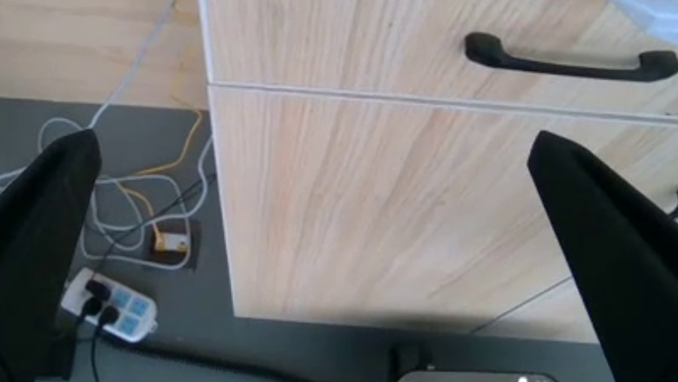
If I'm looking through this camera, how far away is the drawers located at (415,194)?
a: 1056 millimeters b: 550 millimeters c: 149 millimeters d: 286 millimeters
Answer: b: 550 millimeters
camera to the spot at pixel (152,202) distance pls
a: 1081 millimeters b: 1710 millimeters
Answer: a: 1081 millimeters
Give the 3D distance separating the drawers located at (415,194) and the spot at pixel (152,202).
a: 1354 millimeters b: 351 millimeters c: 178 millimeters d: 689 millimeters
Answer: d: 689 millimeters
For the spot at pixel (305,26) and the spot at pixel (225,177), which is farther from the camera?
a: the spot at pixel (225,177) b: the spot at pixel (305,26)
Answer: a: the spot at pixel (225,177)
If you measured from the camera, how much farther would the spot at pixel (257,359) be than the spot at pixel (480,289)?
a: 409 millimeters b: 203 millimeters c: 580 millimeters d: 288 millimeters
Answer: b: 203 millimeters
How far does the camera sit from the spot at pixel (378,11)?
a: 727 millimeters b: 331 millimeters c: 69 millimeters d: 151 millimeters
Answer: b: 331 millimeters
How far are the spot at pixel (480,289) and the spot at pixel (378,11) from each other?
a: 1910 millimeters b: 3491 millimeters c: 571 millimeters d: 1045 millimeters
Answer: c: 571 millimeters
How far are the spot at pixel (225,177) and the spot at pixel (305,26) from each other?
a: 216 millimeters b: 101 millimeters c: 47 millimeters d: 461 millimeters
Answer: a: 216 millimeters
